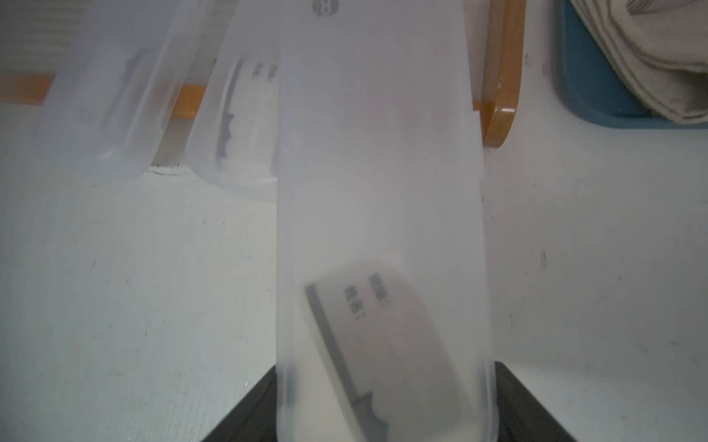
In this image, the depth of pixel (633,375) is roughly 0.131 meters.
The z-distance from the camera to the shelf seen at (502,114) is 0.134 meters.
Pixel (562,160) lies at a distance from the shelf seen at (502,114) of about 0.055 meters.
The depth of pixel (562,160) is 0.153 meters.
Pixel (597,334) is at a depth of 0.136 meters.
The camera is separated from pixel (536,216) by 0.151 meters.
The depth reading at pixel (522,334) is 0.142 meters.
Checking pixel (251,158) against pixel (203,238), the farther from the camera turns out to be pixel (203,238).
